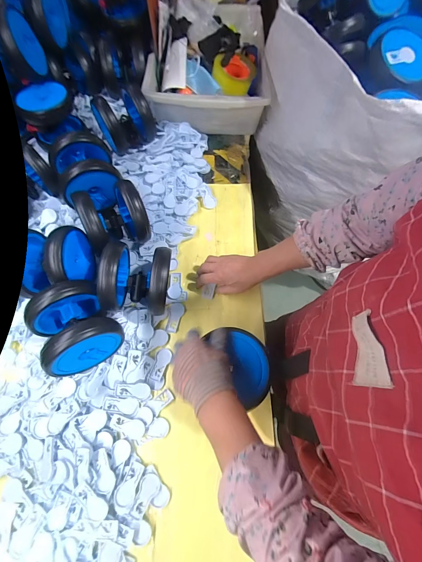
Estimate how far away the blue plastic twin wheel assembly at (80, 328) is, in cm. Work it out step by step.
Endpoints: (57, 283), (90, 369)
Actual size ≈ 16.1 cm
Apparent size = √((90 - 57)² + (369 - 283)²) = 92 px
Focal length ≈ 270 px
Depth = focal length · actual size / apparent size = 270 · 16.1 / 92 = 47.2 cm
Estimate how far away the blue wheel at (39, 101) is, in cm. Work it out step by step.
Endpoints: (14, 104), (71, 104)
Actual size ≈ 14.0 cm
Apparent size = 71 - 14 = 57 px
Depth = focal length · actual size / apparent size = 270 · 14.0 / 57 = 66.3 cm
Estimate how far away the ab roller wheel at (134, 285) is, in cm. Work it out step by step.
Endpoints: (96, 277), (169, 277)
Actual size ≈ 14.5 cm
Apparent size = 169 - 96 = 73 px
Depth = focal length · actual size / apparent size = 270 · 14.5 / 73 = 53.6 cm
